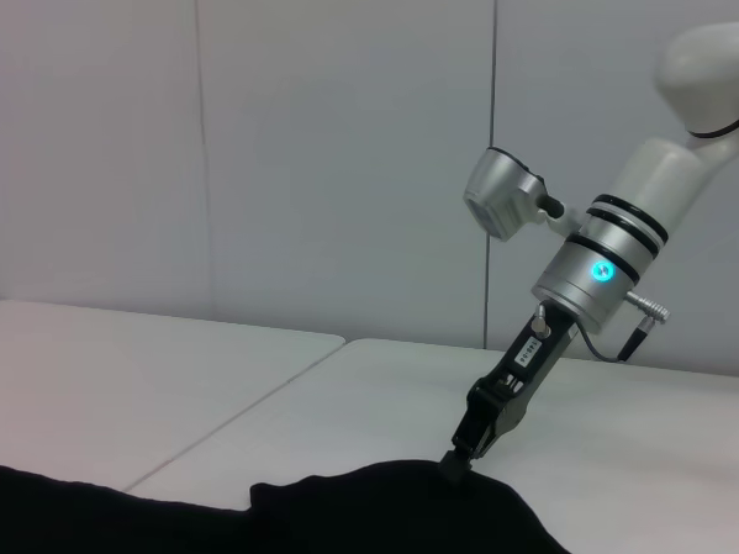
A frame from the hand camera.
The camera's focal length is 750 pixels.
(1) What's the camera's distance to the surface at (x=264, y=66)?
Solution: approximately 92.3 centimetres
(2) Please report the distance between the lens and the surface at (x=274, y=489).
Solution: approximately 54.2 centimetres
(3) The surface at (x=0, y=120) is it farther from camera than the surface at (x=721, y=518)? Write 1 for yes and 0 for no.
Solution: 1
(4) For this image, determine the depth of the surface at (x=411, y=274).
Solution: approximately 92.3 centimetres
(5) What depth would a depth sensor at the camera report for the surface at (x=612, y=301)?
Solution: approximately 50.6 centimetres
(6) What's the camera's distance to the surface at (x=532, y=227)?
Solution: approximately 85.9 centimetres
